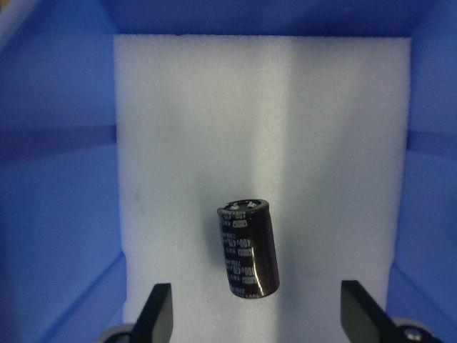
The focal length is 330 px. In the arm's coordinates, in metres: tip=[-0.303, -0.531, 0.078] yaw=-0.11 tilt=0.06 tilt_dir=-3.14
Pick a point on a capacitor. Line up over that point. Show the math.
Capacitor: at (245, 219)
Where the gripper would land: (254, 270)
Error right in the image ≈ -0.005 m
Error up in the image ≈ 0.030 m
Image right, in the arm's axes = (cos(yaw), sin(yaw)) = (cos(-0.11), sin(-0.11)) = (0.994, -0.110)
Image up, in the arm's axes = (-sin(yaw), cos(yaw)) = (0.110, 0.994)
Move = error right × image right + error up × image up = -0.005 × (0.994, -0.110) + 0.030 × (0.110, 0.994) = (-0.002, 0.030) m
Target = tip + move = (-0.303, -0.531) + (-0.002, 0.030) = (-0.305, -0.501) m
Distance to move = √((-0.002)² + 0.030²) = 0.030 m
Lined up before moving (within 0.02 m)? 0.030 ≥ 0.02, so no
